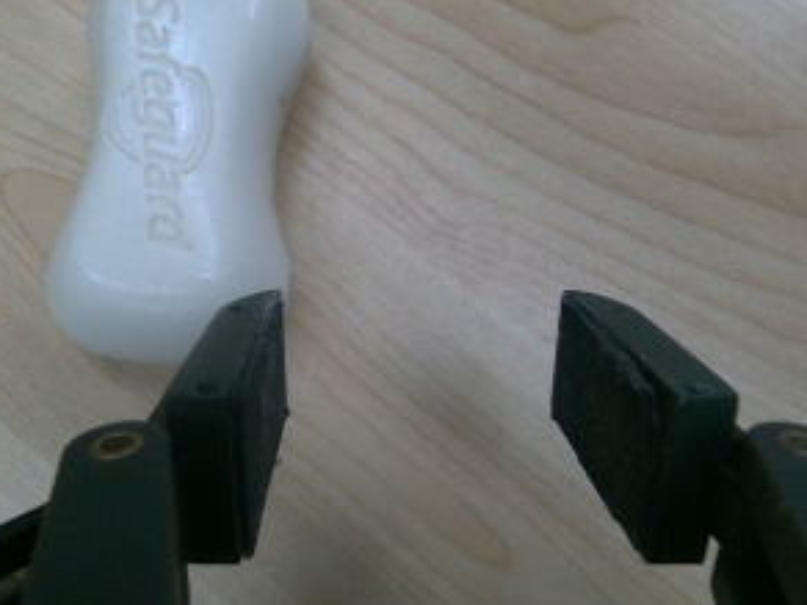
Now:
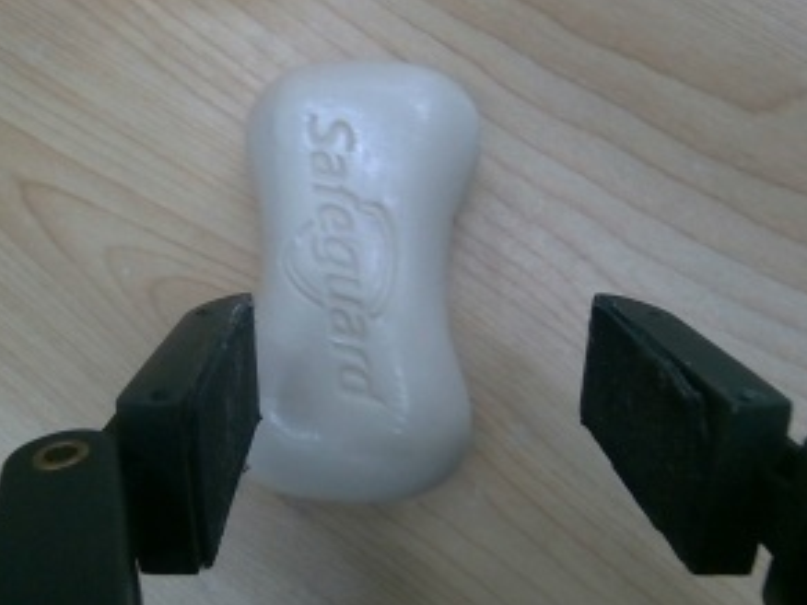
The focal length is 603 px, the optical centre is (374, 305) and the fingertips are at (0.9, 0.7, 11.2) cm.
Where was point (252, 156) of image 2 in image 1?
[91, 40]
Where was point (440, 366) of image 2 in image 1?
[256, 222]
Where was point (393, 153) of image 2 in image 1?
[216, 27]
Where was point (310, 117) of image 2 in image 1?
out of view
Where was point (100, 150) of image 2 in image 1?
out of view
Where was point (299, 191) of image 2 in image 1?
[125, 58]
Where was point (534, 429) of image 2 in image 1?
[365, 313]
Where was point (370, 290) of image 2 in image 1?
[185, 148]
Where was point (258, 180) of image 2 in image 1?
[94, 58]
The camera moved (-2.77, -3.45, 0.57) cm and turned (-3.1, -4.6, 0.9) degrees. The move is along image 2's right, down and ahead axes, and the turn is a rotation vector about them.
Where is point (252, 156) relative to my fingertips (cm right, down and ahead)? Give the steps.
Match in image 1: (91, 40)
Lens distortion: small
Without the rotation = (91, 40) rotated by (3.1, 4.6, -0.9) degrees = (138, 14)
Shift in y = 14 − 156 = -142 px
Pixels from centre = 14 − 305 = -291 px
Depth = (focal length × move down − pixels from centre × move ahead) ÷ shift = (603 × (-3.45) − (-291) × 0.57) ÷ (-142) = (-2080.35 − (-165.87)) ÷ (-142) = -1914.48 ÷ (-142) = 13.5 cm
Right of the camera = (x − centre x) × depth ÷ focal length = (252 − 374) × 13.5 ÷ 603 = -2.7 cm
Down from the camera = (y − centre y) × depth ÷ focal length = (156 − 305) × 13.5 ÷ 603 = -3.3 cm
Offset = (right, down, depth) − fingertips = (-2.7, -3.3, 13.5) − (0.9, 0.7, 11.2) = (-3.6, -4.0, 2.3) cm
Between the fingers? no
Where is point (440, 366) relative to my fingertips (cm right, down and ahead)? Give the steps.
Match in image 1: (256, 222)
Lens distortion: small
Without the rotation = (256, 222) rotated by (3.1, 4.6, -0.9) degrees = (303, 191)
Shift in y = 191 − 366 = -175 px
Pixels from centre = 191 − 305 = -114 px
Depth = (focal length × move down − pixels from centre × move ahead) ÷ shift = (603 × (-3.45) − (-114) × 0.57) ÷ (-175) = (-2080.35 − (-64.98)) ÷ (-175) = -2015.37 ÷ (-175) = 11.5 cm
Right of the camera = (x − centre x) × depth ÷ focal length = (440 − 374) × 11.5 ÷ 603 = 1.3 cm
Down from the camera = (y − centre y) × depth ÷ focal length = (366 − 305) × 11.5 ÷ 603 = 1.2 cm
Offset = (right, down, depth) − fingertips = (1.3, 1.2, 11.5) − (0.9, 0.7, 11.2) = (0.4, 0.5, 0.3) cm
Between the fingers? yes
